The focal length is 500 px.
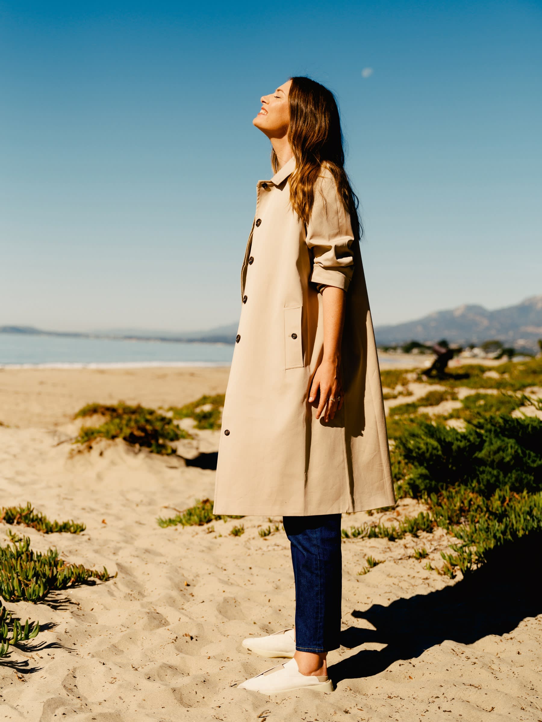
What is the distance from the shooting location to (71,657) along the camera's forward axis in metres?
2.31

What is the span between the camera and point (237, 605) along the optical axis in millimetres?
3045

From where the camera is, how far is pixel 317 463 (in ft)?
6.75

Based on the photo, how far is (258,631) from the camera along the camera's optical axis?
2.74 metres

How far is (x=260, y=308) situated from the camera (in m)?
2.14

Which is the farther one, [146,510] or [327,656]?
[146,510]

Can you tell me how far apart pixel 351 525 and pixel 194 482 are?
96.4 inches

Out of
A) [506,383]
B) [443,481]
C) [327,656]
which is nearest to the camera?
[327,656]

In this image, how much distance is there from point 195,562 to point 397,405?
22.8 ft

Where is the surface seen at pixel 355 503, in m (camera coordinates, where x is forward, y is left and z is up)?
(2.11, -0.35, -0.60)

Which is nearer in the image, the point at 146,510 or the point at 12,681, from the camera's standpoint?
the point at 12,681

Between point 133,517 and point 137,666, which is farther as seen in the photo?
point 133,517

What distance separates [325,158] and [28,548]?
3.14m

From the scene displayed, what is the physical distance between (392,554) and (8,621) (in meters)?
2.52

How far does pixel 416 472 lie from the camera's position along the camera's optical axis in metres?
4.61

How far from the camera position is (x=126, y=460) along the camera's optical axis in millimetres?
6395

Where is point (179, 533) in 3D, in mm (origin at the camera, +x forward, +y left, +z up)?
(4375, 798, -1499)

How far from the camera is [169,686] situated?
85.7 inches

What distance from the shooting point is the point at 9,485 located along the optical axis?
5.63 meters

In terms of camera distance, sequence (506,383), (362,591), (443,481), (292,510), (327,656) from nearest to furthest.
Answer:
(292,510), (327,656), (362,591), (443,481), (506,383)

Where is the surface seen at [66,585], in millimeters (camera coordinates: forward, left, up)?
(3061, 1242, -1365)

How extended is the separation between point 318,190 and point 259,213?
0.30 m

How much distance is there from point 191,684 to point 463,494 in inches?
111
